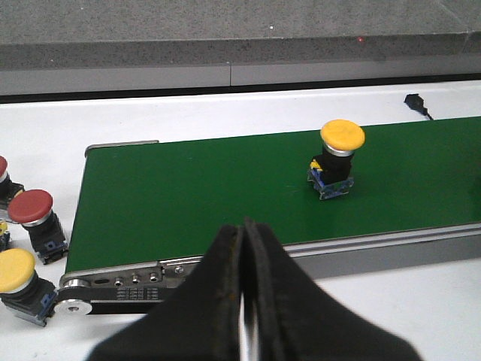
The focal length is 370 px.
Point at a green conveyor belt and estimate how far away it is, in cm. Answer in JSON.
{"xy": [155, 202], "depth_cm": 35.8}
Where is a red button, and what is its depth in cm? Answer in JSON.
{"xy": [31, 206], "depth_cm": 34.2}
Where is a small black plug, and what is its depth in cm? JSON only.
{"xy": [415, 101], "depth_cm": 58.4}
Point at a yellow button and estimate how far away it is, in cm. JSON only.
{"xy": [17, 261], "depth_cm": 30.2}
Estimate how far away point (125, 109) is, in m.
0.564
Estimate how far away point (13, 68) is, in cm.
52.7
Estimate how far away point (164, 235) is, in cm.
33.1
